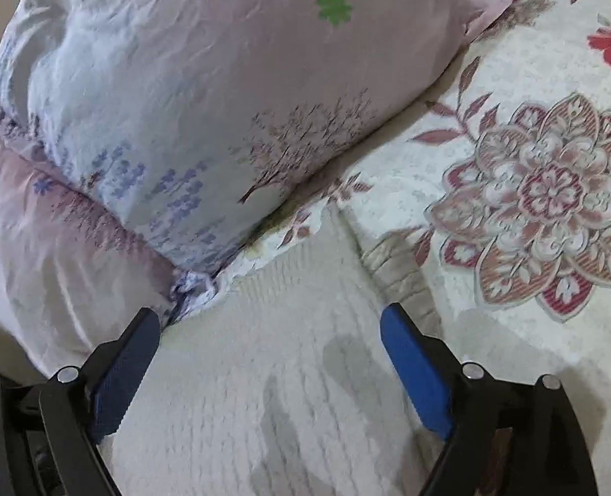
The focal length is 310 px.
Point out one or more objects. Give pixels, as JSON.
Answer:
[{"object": "flowered bedspread", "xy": [548, 200]}, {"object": "sweater", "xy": [272, 376]}]

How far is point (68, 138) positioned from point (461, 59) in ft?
1.174

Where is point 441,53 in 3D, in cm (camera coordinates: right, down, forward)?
(11.8, -15.6, 20.1)

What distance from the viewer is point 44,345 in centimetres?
35.9

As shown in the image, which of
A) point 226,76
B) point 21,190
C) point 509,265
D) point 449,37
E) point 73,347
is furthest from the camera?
point 73,347

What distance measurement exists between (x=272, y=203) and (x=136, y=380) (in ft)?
0.701

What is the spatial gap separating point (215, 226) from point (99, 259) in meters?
0.152

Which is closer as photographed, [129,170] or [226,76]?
[226,76]

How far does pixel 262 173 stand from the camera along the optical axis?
0.802ft

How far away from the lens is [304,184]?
0.945 ft

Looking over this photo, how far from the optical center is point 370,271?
0.604ft

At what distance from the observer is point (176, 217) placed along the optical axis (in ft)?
0.889

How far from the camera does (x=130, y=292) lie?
1.041 ft

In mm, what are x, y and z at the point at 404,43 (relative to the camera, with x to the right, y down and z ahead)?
(77, -146, 181)

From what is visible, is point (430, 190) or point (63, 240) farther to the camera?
point (63, 240)

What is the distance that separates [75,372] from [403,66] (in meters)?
0.257

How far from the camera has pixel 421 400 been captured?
83mm

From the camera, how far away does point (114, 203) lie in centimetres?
26.3
